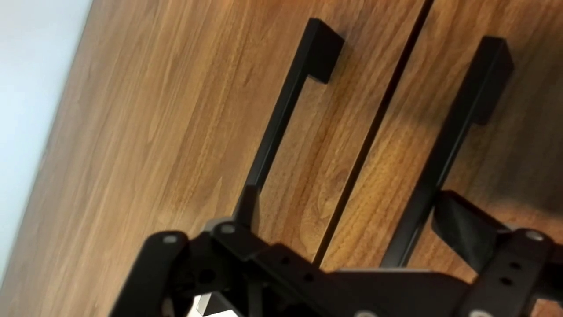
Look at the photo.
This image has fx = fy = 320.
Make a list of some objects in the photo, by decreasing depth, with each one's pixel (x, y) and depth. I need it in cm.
1. wooden cabinet: [165, 108], 36.1 cm
2. black cabinet handle: [319, 48], 21.3 cm
3. black cabinet handle: [489, 71], 14.2 cm

